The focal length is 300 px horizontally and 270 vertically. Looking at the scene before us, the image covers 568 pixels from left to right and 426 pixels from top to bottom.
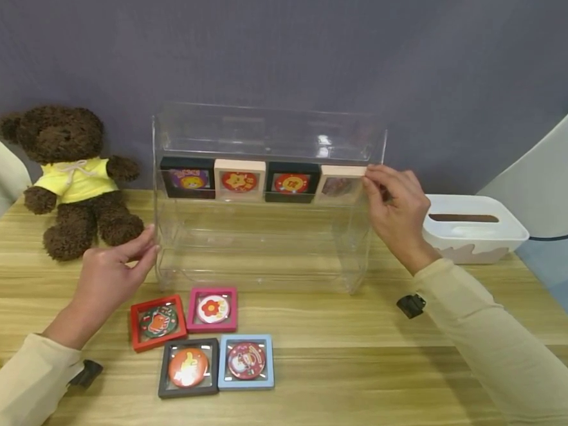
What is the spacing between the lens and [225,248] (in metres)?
0.547

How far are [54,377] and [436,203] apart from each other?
2.048ft

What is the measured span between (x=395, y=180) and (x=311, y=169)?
10.9 cm

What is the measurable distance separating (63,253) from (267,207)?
36.3 cm

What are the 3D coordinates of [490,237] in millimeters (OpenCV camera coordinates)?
(354, 47, 543)

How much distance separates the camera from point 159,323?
417 millimetres

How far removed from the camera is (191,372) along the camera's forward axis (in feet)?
1.239

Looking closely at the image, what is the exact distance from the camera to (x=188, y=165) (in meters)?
0.402

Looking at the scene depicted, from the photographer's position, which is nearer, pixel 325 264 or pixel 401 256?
pixel 401 256

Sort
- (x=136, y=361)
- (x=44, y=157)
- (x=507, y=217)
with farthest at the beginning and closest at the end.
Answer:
1. (x=507, y=217)
2. (x=44, y=157)
3. (x=136, y=361)

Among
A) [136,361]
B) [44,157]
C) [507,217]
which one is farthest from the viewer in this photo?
[507,217]

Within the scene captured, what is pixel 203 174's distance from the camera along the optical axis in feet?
1.343

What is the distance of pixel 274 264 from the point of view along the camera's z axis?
535 millimetres

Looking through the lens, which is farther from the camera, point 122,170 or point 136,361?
point 122,170

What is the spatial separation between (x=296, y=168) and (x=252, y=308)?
24.5 cm

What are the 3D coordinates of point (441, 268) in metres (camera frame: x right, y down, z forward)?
(0.184, 0.072, 0.368)

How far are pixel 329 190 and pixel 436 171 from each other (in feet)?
1.023

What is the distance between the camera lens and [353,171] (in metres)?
0.415

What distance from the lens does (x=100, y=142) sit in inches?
20.57

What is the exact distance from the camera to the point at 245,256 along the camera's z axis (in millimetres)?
541

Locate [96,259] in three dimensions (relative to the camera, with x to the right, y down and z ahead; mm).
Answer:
(-215, 59, 330)

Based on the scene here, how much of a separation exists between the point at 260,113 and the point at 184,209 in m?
0.253

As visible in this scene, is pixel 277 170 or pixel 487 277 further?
pixel 487 277
